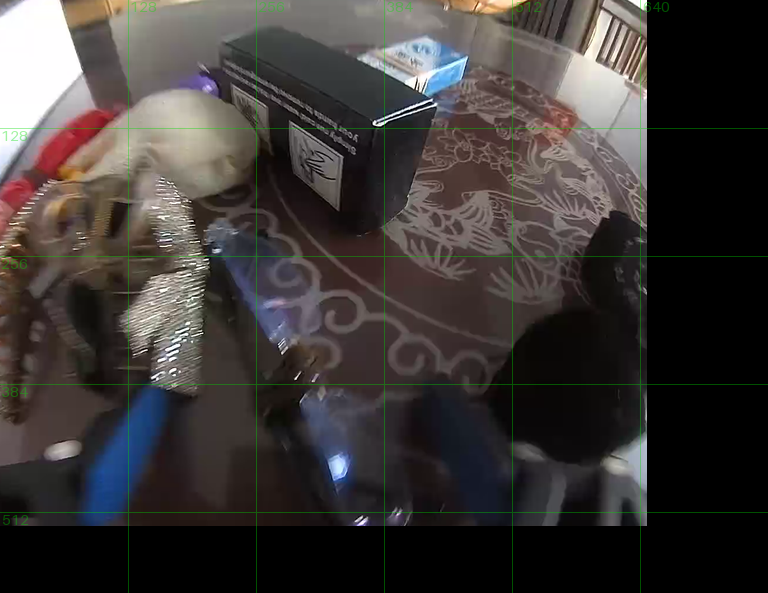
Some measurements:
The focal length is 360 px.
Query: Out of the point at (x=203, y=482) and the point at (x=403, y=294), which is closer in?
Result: point at (x=203, y=482)
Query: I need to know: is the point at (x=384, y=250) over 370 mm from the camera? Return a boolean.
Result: False
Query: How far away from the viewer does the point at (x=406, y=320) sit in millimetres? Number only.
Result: 163
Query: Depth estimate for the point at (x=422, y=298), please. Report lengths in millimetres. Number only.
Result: 170
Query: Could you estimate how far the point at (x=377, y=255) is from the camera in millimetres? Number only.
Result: 181
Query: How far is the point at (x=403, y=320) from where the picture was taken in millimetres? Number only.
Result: 163
